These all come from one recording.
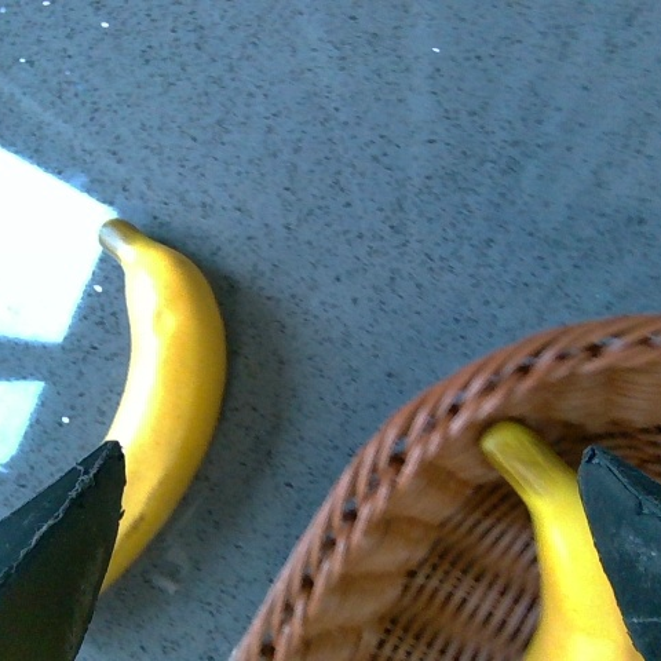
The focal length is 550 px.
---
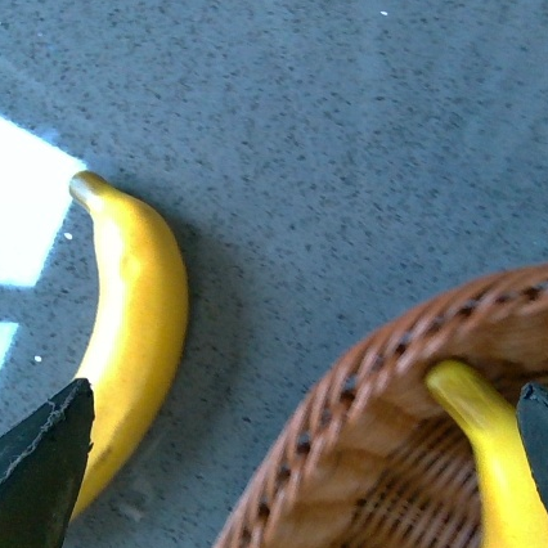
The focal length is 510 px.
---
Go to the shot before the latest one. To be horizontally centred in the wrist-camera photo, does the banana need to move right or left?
right

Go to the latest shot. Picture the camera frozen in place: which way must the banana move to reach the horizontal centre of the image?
right

